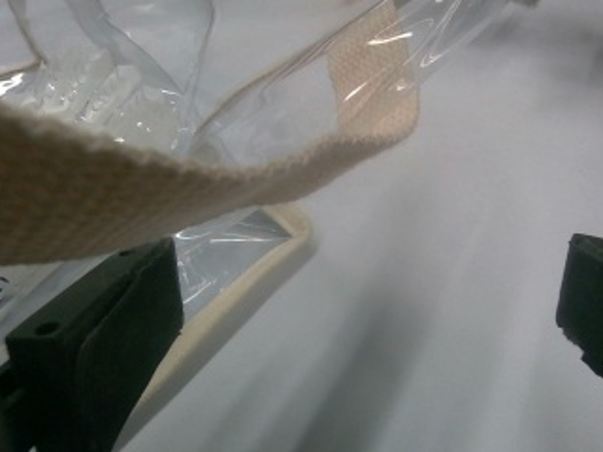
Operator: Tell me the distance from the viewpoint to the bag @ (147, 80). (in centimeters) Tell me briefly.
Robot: About 27.1 centimetres from the camera.
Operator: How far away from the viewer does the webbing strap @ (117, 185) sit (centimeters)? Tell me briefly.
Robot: Somewhere near 4.0 centimetres.
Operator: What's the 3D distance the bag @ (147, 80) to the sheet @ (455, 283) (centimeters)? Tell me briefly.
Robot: roughly 22.7 centimetres
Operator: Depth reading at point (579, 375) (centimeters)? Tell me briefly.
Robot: Around 14.8 centimetres.
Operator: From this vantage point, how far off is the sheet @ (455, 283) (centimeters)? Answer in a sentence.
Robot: It's roughly 17.4 centimetres from the lens.
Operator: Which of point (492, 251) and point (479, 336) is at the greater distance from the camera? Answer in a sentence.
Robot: It would be point (492, 251).
